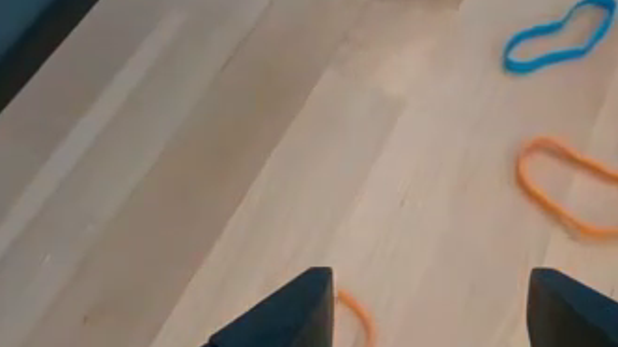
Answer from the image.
### what is distance of the surface at (58, 101) to the camera
Answer in cm.
32.3

### How much distance separates the camera from the surface at (232, 224)? Answer in cm.
29.0

### how far apart the surface at (495, 124) and the surface at (323, 209)
Answer in cm.
10.0

### For this image, determine the depth of the surface at (495, 124). Answer in cm.
30.6

### The surface at (314, 118) — depth? Answer in cm.
31.2

